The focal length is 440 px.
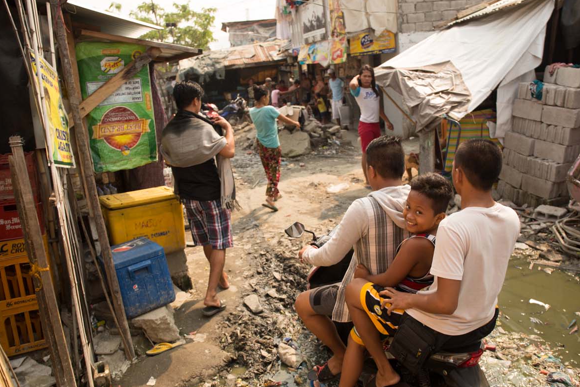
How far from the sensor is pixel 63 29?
3.24 m

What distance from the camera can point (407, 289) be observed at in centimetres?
244

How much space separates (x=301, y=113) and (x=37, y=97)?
35.4ft

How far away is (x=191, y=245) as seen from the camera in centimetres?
621

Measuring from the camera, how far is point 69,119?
4460mm

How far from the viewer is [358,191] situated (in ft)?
27.5

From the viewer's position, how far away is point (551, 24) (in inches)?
275

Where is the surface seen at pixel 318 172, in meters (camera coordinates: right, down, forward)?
(0.65, -0.48, 10.31)

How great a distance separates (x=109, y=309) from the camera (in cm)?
401

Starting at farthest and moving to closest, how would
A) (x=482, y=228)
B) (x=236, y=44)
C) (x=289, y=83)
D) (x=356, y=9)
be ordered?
(x=236, y=44) → (x=289, y=83) → (x=356, y=9) → (x=482, y=228)

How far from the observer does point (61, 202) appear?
303 cm

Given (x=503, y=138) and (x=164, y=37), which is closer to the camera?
(x=503, y=138)

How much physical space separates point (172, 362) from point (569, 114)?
5632 mm

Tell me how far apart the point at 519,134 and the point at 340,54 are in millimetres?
8845

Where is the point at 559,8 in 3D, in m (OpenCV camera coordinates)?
(4.08, -2.79, 6.75)

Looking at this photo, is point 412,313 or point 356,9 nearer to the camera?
point 412,313

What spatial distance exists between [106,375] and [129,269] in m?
0.85

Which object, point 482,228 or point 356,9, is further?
point 356,9

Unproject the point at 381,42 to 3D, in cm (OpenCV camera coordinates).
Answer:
(262, -430, 1283)

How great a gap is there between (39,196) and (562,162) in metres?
6.21

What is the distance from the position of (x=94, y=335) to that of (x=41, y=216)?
1.14 meters

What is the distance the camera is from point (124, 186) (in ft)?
18.2

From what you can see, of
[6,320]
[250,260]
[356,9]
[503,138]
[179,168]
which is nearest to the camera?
[6,320]
